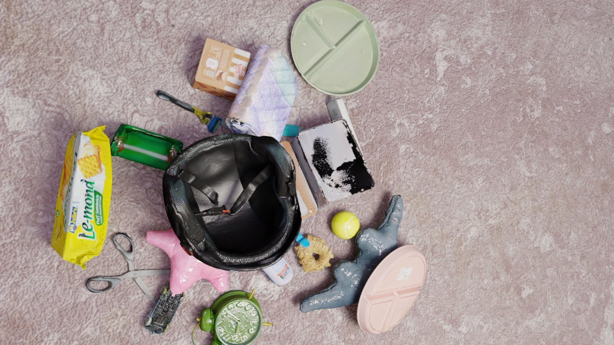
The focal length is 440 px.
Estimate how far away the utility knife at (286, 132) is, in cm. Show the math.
Edge pixels: (220, 124), (301, 129)
Actual span parallel to the image plane ≈ 18.2 cm
Span in pixels = √((301 - 220)² + (129 - 124)²) = 81 px
Distance = focal length × actual span / span in pixels = 440 × 18.2 / 81 = 98.9 cm
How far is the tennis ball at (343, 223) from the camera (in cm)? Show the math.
Edge pixels: (330, 225), (360, 225)
Actual span parallel to the image plane ≈ 6.8 cm
Span in pixels = 360 - 330 = 30 px
Distance = focal length × actual span / span in pixels = 440 × 6.8 / 30 = 99.7 cm
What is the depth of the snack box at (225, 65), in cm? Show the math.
Edge pixels: (229, 45), (213, 95)
Actual span parallel to the image plane ≈ 10.9 cm
Span in pixels = √((229 - 213)² + (95 - 45)²) = 52 px
Distance = focal length × actual span / span in pixels = 440 × 10.9 / 52 = 92.2 cm
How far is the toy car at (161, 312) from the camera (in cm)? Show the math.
Edge pixels: (168, 284), (146, 328)
Actual span parallel to the image plane ≈ 10.0 cm
Span in pixels = √((168 - 146)² + (328 - 284)²) = 49 px
Distance = focal length × actual span / span in pixels = 440 × 10.0 / 49 = 89.8 cm
